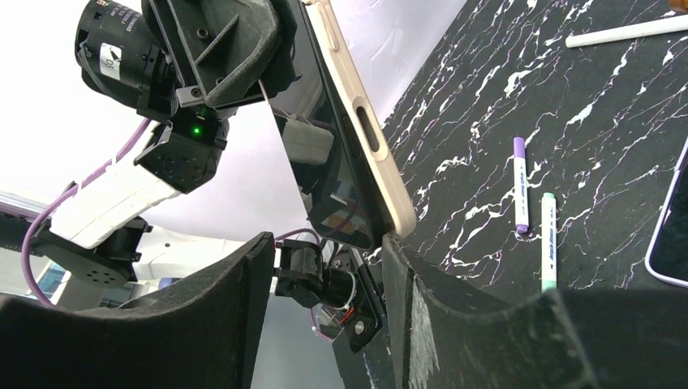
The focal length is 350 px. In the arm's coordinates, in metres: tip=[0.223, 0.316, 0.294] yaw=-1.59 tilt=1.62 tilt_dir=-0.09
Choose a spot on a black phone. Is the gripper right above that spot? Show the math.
Black phone: at (337, 186)
Where the gripper would land: (623, 368)
Gap right in the image ≈ 0.013 m (measured parallel to the ground, though from here the point appears left of the landing spot)
Gap up in the image ≈ 0.020 m
Image right, in the arm's axes = (cos(yaw), sin(yaw)) = (cos(-1.59), sin(-1.59)) = (-0.019, -1.000)
Image up, in the arm's axes = (-sin(yaw), cos(yaw)) = (1.000, -0.019)
Move = gap right · image right + gap up · image up = 0.013 · (-0.019, -1.000) + 0.020 · (1.000, -0.019) = (0.020, -0.013) m
Target = tip + move = (0.223, 0.316) + (0.020, -0.013) = (0.243, 0.303) m
Length of the move = √(0.020² + (-0.013)²) = 0.024 m
Lined up (within 0.02 m)? 0.024 ≥ 0.02, so no
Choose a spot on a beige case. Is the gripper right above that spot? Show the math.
Beige case: at (323, 18)
Where the gripper would land: (623, 368)
Gap right in the image ≈ 0.060 m (measured parallel to the ground, though from here the point appears left of the landing spot)
Gap up in the image ≈ 0.044 m
Image right, in the arm's axes = (cos(yaw), sin(yaw)) = (cos(-1.59), sin(-1.59)) = (-0.019, -1.000)
Image up, in the arm's axes = (-sin(yaw), cos(yaw)) = (1.000, -0.019)
Move = gap right · image right + gap up · image up = 0.060 · (-0.019, -1.000) + 0.044 · (1.000, -0.019) = (0.043, -0.061) m
Target = tip + move = (0.223, 0.316) + (0.043, -0.061) = (0.266, 0.255) m
Length of the move = √(0.043² + (-0.061)²) = 0.075 m
Lined up (within 0.02 m)? 0.075 ≥ 0.02, so no
